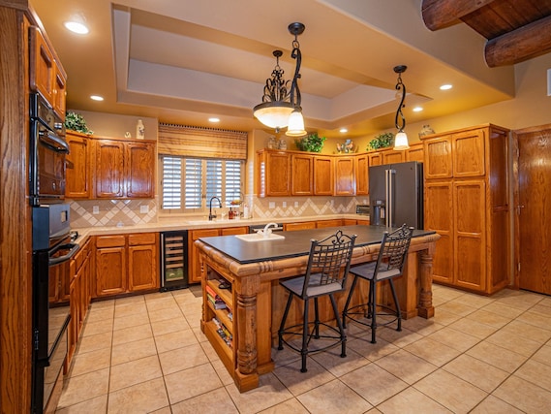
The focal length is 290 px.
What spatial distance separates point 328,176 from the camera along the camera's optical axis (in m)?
5.81

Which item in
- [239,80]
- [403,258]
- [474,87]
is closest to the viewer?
[403,258]

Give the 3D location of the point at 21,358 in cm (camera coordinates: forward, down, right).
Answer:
(134, 70, -117)

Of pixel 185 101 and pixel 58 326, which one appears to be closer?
pixel 58 326

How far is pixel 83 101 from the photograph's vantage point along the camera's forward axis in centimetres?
371

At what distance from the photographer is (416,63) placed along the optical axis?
9.41 ft

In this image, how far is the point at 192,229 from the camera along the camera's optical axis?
418 cm

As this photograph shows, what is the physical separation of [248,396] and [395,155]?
4.33 meters

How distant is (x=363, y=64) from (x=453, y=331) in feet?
9.20

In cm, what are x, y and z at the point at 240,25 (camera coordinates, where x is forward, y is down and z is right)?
(225, -142, -27)

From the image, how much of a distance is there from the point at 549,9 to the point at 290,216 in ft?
14.4

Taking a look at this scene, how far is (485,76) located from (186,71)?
12.6 ft

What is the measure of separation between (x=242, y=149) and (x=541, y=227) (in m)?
4.63

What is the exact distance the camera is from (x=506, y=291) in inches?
155

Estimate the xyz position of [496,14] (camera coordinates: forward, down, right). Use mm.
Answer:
(2971, -2023, 2320)

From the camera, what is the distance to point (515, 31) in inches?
127

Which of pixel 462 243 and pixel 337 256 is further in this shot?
pixel 462 243

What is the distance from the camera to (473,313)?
10.5ft

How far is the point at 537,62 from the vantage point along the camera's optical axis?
371 cm

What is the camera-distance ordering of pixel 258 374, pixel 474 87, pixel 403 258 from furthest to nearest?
pixel 474 87, pixel 403 258, pixel 258 374

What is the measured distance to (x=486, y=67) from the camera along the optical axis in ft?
11.3

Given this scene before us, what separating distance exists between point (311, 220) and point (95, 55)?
3.89 metres
